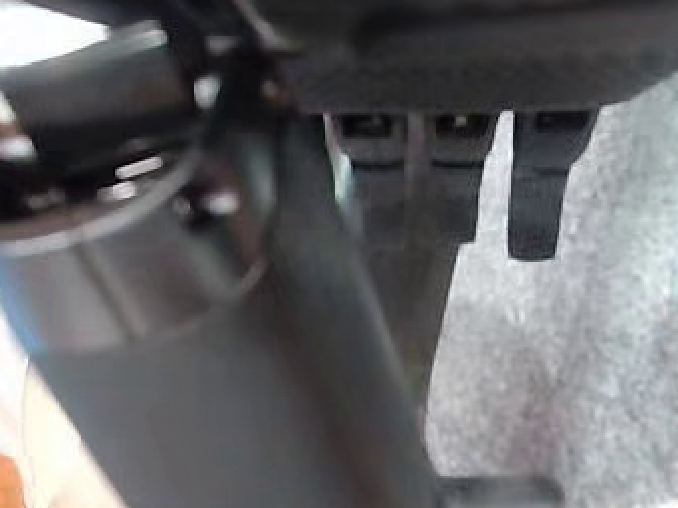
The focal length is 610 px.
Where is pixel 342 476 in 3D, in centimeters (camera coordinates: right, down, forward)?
(0.0, 2.2, 6.1)

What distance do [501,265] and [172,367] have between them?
506 mm

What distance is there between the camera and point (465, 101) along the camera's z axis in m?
0.068

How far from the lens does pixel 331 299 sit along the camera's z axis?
2.17 inches

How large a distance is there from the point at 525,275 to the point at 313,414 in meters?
0.489

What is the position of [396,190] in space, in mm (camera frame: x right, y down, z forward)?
(13, -14, 136)

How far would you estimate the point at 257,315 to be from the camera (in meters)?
0.050

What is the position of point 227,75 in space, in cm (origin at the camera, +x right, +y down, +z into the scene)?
(-0.9, -1.5, 5.2)

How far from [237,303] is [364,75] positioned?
28mm

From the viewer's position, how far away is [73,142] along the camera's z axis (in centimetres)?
5.0

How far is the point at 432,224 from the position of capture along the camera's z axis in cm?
15.2

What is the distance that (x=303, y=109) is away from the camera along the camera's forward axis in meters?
0.063

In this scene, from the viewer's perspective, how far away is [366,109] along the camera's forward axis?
71 millimetres

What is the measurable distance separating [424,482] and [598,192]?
461 millimetres

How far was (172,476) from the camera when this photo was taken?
0.186 ft

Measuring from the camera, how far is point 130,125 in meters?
0.050
